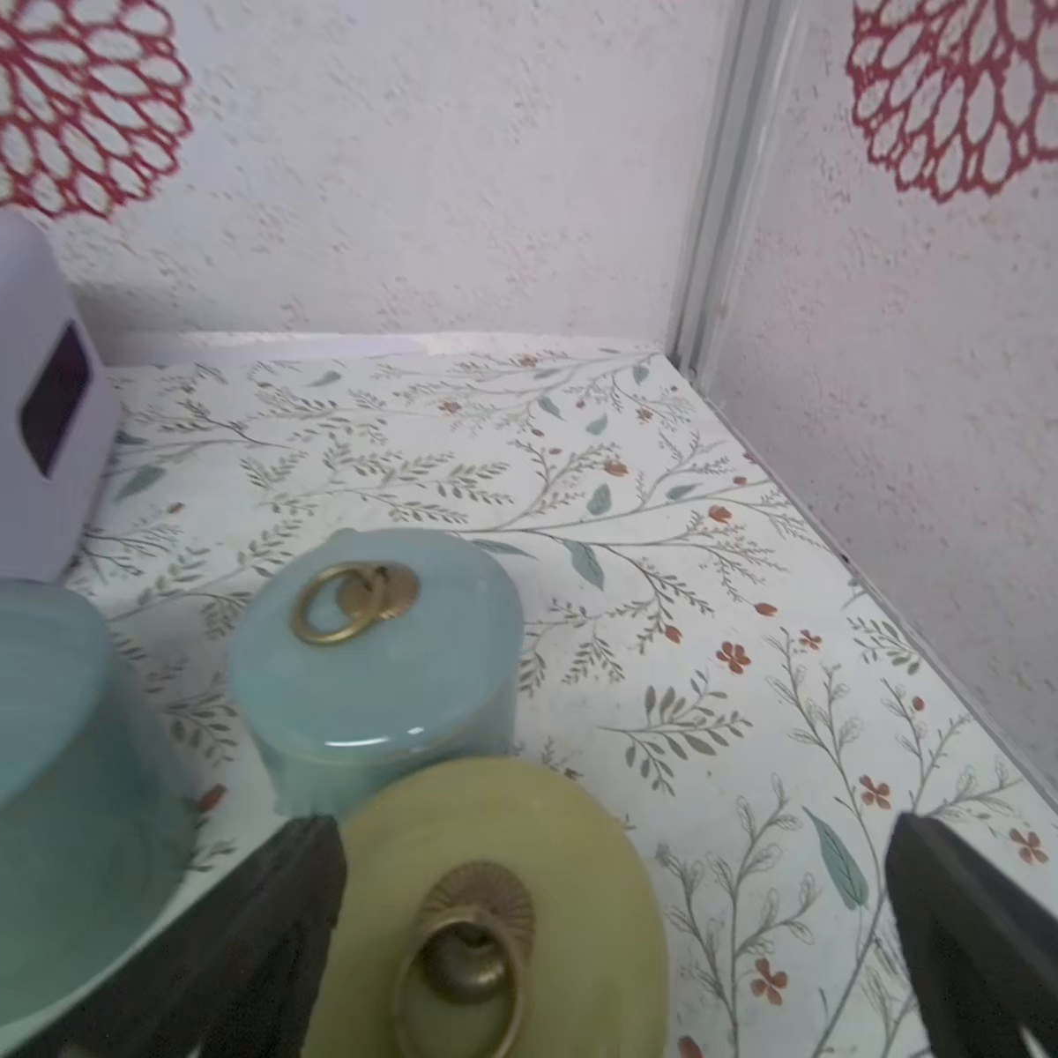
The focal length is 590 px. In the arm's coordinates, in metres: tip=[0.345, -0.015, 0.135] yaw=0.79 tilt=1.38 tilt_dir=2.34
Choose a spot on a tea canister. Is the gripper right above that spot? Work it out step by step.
Tea canister: pixel (376, 641)
Where the gripper would land: (597, 943)
Gap right in the image ≈ -0.061 m
Gap up in the image ≈ 0.060 m
Image right, in the arm's axes = (cos(yaw), sin(yaw)) = (cos(0.79), sin(0.79)) = (0.704, 0.710)
Image up, in the arm's axes = (-sin(yaw), cos(yaw)) = (-0.710, 0.704)
Move = gap right · image right + gap up · image up = -0.061 · (0.704, 0.710) + 0.060 · (-0.710, 0.704) = (-0.086, -0.001) m
Target = tip + move = (0.345, -0.015) + (-0.086, -0.001) = (0.259, -0.016) m
Length of the move = √((-0.086)² + (-0.001)²) = 0.086 m
Lined up (within 0.02 m)? 0.086 ≥ 0.02, so no
